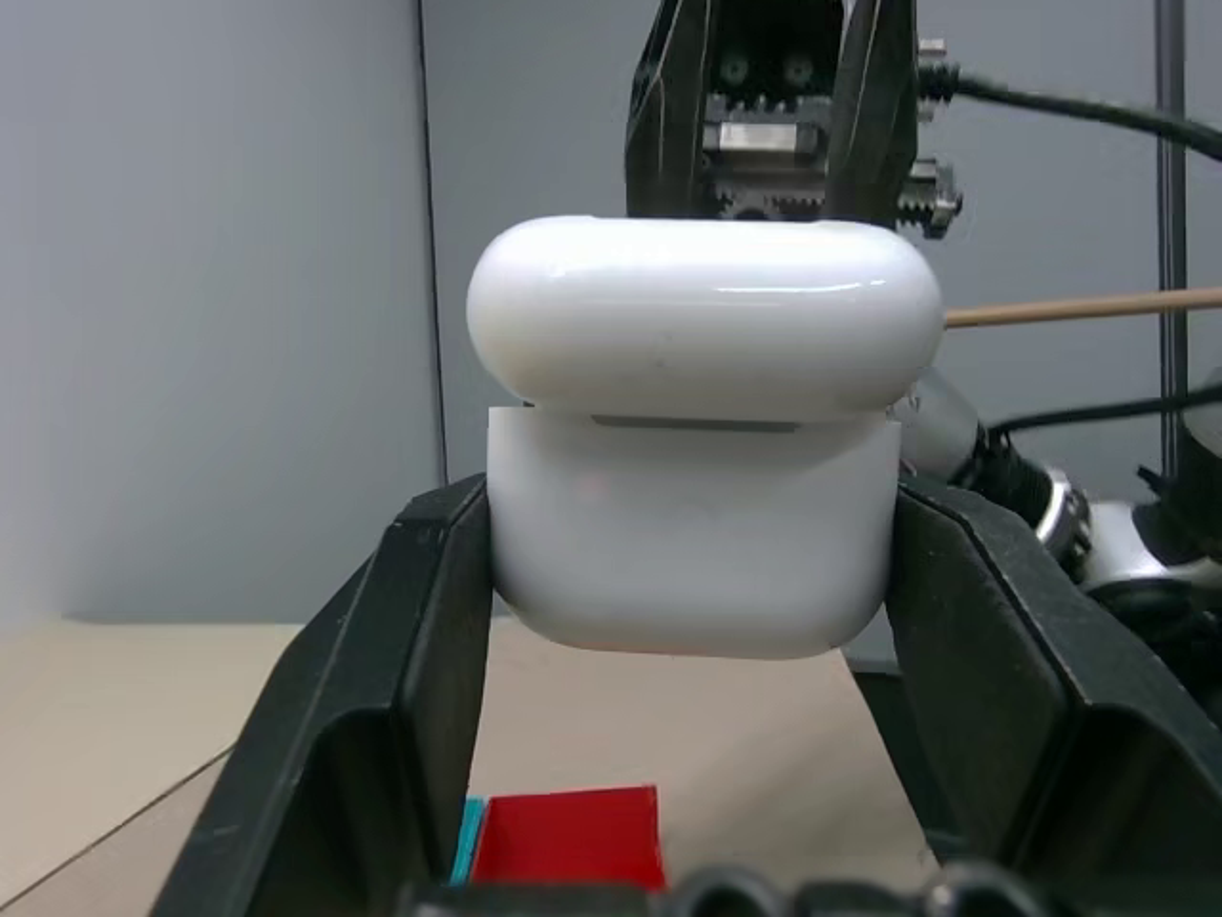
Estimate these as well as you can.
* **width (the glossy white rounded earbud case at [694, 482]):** 4.8 cm
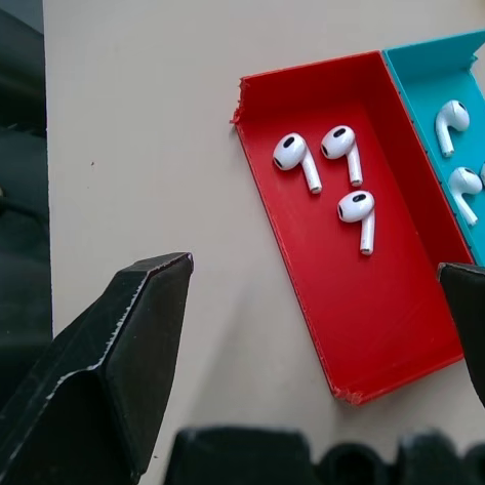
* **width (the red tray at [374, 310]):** 7.9 cm
